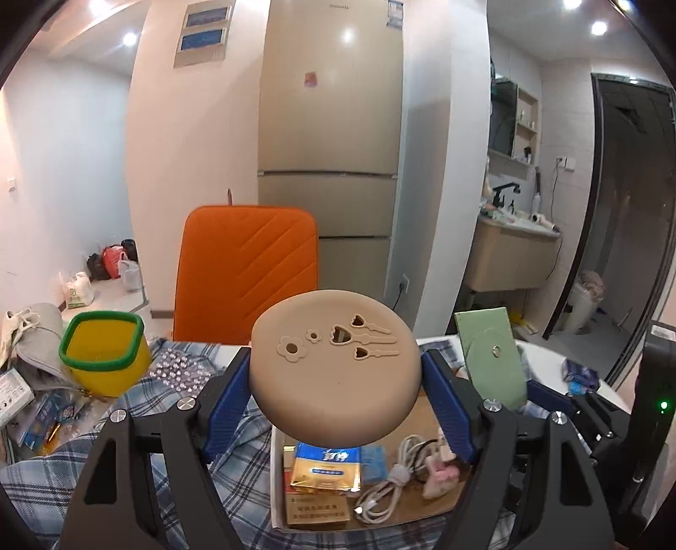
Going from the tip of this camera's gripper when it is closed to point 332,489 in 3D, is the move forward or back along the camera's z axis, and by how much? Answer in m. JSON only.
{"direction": "forward", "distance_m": 0.021}

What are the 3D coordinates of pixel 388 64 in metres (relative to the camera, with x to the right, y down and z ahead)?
(0.191, -0.804, 0.691)

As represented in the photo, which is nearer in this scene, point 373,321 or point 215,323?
point 373,321

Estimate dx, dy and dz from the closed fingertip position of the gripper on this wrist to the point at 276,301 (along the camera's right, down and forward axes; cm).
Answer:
(-13.2, 0.6, 42.9)

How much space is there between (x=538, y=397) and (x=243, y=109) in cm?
152.6

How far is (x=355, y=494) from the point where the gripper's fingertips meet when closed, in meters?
0.135

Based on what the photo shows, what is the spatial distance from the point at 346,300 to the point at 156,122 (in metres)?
1.620

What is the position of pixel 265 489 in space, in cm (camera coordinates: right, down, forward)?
(-7.3, 21.2, 19.7)

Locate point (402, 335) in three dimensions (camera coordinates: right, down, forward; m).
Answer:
(0.030, 0.024, 0.115)

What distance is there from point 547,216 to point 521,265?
0.638m

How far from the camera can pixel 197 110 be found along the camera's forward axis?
102.7 centimetres

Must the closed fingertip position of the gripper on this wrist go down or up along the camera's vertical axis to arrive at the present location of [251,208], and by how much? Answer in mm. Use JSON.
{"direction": "up", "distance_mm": 199}

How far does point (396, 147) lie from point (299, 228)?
589 mm

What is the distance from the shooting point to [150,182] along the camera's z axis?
45.06 inches

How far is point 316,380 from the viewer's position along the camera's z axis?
0.095 m

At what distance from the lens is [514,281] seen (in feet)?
4.444

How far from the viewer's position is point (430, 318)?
1358mm

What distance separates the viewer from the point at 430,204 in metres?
1.146

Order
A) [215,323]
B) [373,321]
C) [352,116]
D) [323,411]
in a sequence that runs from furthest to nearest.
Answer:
[352,116], [215,323], [373,321], [323,411]

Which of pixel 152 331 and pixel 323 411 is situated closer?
pixel 323 411

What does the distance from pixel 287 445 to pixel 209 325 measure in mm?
447

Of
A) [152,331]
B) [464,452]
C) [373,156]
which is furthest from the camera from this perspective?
[152,331]

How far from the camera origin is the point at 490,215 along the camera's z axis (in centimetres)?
113.3

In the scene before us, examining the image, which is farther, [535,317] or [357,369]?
[535,317]

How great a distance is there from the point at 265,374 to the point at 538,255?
1783mm

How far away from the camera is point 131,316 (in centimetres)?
27.8

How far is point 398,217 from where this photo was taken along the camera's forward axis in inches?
59.34
